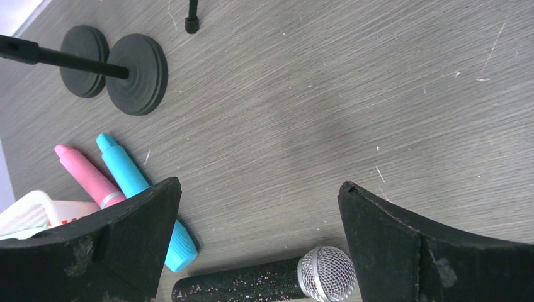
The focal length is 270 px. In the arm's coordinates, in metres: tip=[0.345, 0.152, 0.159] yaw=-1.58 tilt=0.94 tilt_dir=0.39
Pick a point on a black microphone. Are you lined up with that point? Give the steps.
Black microphone: at (316, 276)
Where the gripper would land, going straight down: (326, 168)
Gap right in the picture ≈ 0.004 m
Gap up in the picture ≈ -0.092 m
Picture right, in the arm's axes = (cos(yaw), sin(yaw)) = (cos(-1.58), sin(-1.58)) = (-0.009, -1.000)
Picture up, in the arm's axes = (-sin(yaw), cos(yaw)) = (1.000, -0.009)
Move = gap right × picture right + gap up × picture up = 0.004 × (-0.009, -1.000) + (-0.092) × (1.000, -0.009) = (-0.092, -0.003) m
New position = tip + move = (0.345, 0.152) + (-0.092, -0.003) = (0.253, 0.149) m
Length of the move = √((-0.092)² + (-0.003)²) = 0.092 m
Lined up (within 0.02 m)? 0.092 ≥ 0.02, so no
